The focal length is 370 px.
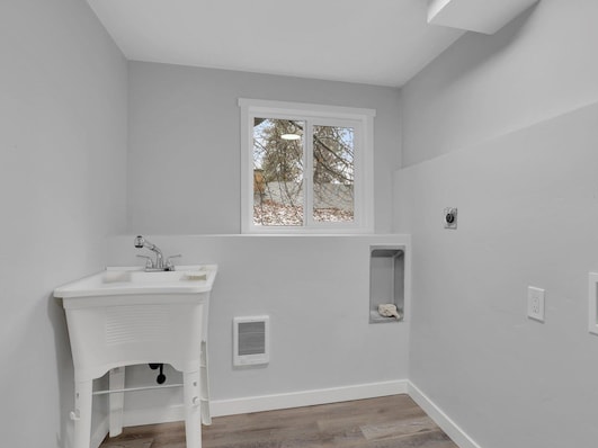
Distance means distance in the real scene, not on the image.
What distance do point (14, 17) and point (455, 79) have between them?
2096 millimetres

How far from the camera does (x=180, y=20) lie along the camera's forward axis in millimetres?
2019

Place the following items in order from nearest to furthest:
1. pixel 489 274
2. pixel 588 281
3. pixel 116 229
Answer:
pixel 588 281
pixel 489 274
pixel 116 229

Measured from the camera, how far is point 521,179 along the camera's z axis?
1.56m

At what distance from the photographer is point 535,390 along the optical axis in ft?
4.88

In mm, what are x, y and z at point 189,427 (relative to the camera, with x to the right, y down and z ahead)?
(-484, 909, 1676)

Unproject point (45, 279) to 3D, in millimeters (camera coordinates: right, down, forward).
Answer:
(-1013, 224, 1544)

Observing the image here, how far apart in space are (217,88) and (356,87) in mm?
1042

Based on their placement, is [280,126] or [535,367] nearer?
[535,367]

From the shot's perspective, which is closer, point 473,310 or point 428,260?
point 473,310

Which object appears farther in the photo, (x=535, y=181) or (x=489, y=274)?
(x=489, y=274)

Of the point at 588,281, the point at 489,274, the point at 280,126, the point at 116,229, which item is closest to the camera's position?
the point at 588,281

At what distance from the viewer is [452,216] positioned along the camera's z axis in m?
2.08

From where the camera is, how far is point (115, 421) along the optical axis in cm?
222

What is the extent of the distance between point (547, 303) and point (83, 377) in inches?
76.6

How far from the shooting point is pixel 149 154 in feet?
8.37

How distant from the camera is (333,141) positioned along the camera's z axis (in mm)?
2904

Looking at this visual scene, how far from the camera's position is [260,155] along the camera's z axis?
2803 millimetres

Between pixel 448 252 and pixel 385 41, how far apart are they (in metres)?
1.33

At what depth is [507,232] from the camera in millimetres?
1656

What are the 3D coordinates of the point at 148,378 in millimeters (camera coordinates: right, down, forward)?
(-930, 961, 2343)

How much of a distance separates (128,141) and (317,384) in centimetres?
209

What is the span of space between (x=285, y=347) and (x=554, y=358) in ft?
5.18
